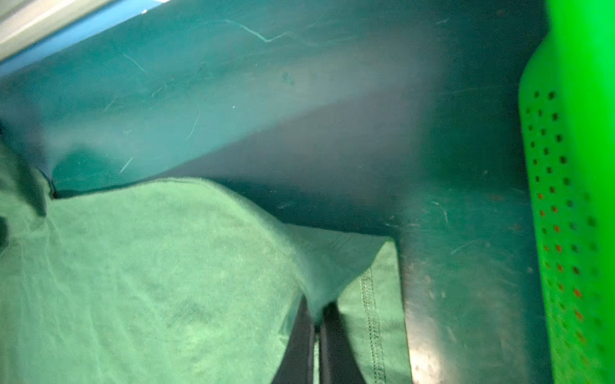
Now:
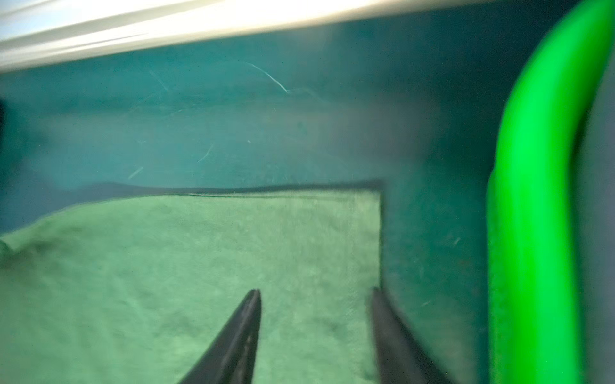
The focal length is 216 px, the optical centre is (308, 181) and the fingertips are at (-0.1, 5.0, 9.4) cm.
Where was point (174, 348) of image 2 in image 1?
[188, 337]
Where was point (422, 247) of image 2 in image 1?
[443, 188]
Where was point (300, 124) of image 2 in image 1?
[286, 74]
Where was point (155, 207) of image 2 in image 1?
[149, 196]
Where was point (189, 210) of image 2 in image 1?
[182, 193]
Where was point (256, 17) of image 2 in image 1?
out of view
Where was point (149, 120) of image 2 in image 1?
[131, 106]
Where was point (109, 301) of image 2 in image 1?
[121, 299]
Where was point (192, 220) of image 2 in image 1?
[187, 203]
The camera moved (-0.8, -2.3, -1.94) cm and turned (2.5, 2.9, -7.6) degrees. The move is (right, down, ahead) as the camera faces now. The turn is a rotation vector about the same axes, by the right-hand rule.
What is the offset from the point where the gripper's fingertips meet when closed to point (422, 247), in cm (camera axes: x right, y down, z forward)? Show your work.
Match in image 1: (443, 188)
Lens distortion: small, but non-square pixels can throw off triangulation
Depth: about 14.9 cm
Right of the camera: about 7.8 cm
Down from the camera: about 4.3 cm
Offset = (right, down, depth) - fingertips = (7.8, 4.3, 14.9) - (-0.1, 5.0, 9.4) = (7.9, -0.7, 5.5) cm
Between the fingers? no
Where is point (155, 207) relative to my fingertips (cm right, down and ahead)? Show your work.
Match in image 1: (149, 196)
Lens distortion: small
With the camera's turn undone = (149, 196) rotated by (-2.5, -2.9, 7.6) degrees = (130, 183)
Parallax in x = 130 - 155 = -25 px
Pixels from centre = 130 - 308 = -178 px
Depth = (focal length * move right - pixels from centre * move ahead) / parallax = (216 * (-0.8) - (-178) * (-1.94)) / (-25) = (-172.8 - 345.32) / (-25) = -518.12 / (-25) = 20.7 cm
Right of the camera: about -14.8 cm
Down from the camera: about 2.3 cm
Offset = (right, down, depth) - fingertips = (-14.8, 2.3, 20.7) - (-0.1, 5.0, 9.4) = (-14.7, -2.7, 11.3) cm
Between the fingers? no
